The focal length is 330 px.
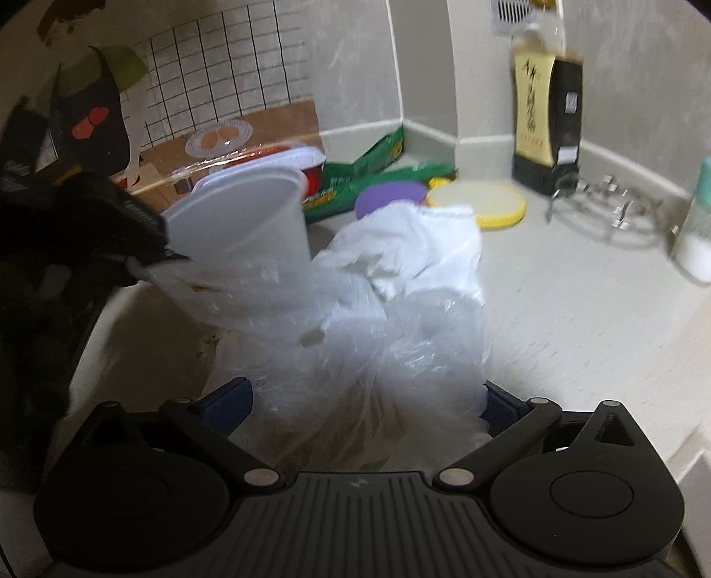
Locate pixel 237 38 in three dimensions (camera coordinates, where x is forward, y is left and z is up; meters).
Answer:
(0.374, 0.195, 0.413)

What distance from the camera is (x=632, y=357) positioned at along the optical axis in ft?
0.548

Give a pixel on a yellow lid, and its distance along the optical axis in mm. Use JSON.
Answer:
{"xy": [482, 202], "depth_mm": 324}

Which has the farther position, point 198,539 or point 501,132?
point 501,132

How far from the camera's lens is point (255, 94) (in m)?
0.444

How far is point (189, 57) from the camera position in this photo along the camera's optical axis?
36.8cm

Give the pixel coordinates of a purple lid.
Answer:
(389, 196)

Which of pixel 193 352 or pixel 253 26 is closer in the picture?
pixel 193 352

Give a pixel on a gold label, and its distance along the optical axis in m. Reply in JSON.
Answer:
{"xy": [543, 129], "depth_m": 0.308}

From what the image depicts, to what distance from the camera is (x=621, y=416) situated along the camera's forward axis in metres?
0.067

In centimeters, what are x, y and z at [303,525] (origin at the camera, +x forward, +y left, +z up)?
(4.4, 0.9, -3.7)

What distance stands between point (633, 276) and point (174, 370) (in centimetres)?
39.5

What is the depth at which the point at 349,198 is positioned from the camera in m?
0.359

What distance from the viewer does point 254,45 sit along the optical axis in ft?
1.280

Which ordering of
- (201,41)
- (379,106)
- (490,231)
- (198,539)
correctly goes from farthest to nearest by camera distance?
(379,106) > (201,41) > (490,231) > (198,539)

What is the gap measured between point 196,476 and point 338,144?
559 millimetres

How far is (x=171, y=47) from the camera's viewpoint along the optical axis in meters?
0.346

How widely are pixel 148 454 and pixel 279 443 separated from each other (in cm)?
9.1

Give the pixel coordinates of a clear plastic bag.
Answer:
[378, 320]

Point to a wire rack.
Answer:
(609, 209)

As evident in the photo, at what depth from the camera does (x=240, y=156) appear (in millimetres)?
493
